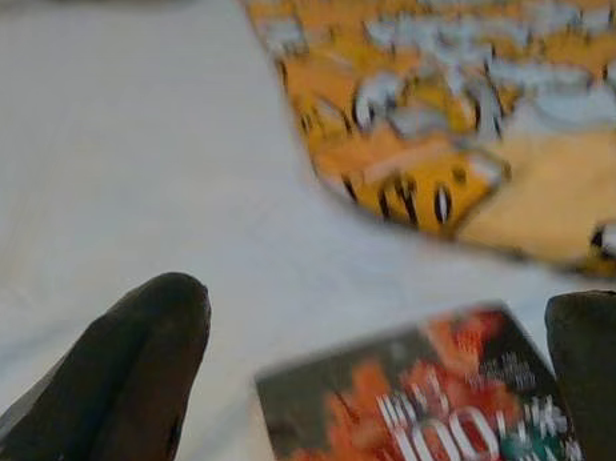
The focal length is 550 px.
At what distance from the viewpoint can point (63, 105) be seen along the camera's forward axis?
1.911 ft

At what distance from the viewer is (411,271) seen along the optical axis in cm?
35.3

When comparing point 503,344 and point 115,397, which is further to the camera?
point 503,344

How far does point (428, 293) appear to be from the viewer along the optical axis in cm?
33.5

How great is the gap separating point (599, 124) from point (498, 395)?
376mm

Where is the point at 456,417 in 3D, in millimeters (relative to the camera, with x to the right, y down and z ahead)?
(69, 87, 243)

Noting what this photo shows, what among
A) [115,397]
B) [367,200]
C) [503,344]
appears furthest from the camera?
[367,200]

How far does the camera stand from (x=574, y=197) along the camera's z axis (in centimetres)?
36.9

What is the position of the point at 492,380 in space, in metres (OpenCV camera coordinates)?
(0.090, 0.073, 0.256)

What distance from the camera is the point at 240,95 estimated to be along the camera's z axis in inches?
23.60

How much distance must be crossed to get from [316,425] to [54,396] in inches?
7.85

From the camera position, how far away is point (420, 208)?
39.0cm

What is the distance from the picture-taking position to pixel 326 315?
32.0 cm

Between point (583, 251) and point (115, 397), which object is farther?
point (583, 251)

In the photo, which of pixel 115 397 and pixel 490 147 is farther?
pixel 490 147

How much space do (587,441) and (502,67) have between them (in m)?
0.647

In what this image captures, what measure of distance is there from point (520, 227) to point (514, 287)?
0.046 meters

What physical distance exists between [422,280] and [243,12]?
0.674 metres

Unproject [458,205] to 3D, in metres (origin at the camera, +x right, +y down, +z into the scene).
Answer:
(0.107, -0.017, 0.381)

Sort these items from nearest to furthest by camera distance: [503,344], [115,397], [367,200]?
[115,397] → [503,344] → [367,200]

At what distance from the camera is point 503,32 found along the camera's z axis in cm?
79.5

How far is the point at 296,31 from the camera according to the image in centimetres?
78.2

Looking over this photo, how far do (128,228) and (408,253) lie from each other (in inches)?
7.91
